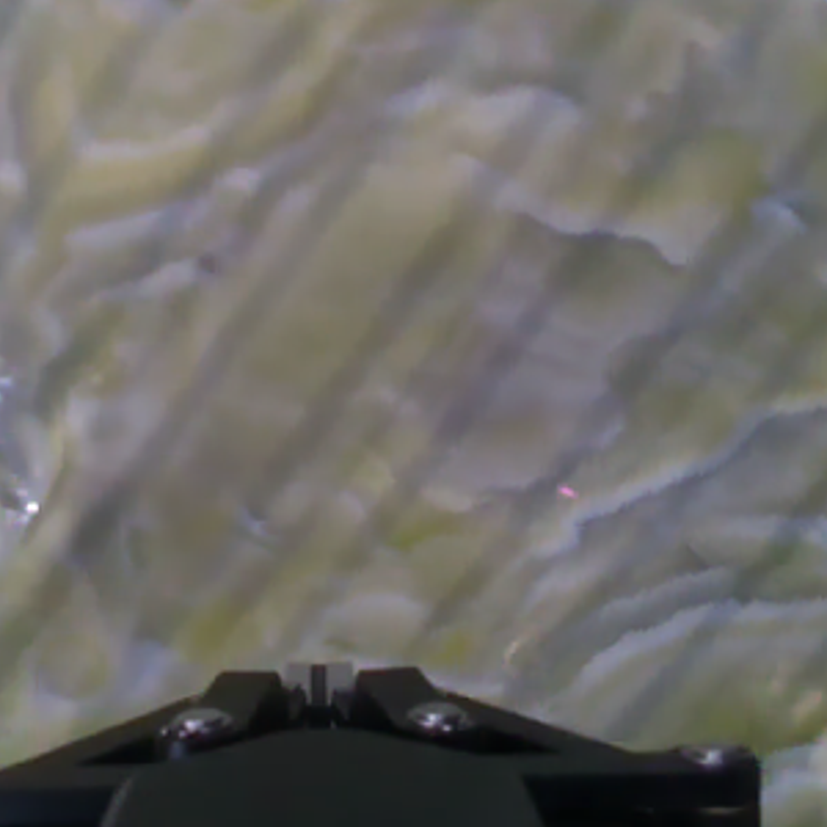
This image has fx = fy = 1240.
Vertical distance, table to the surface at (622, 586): 0.0 in
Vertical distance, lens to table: 16.1 in
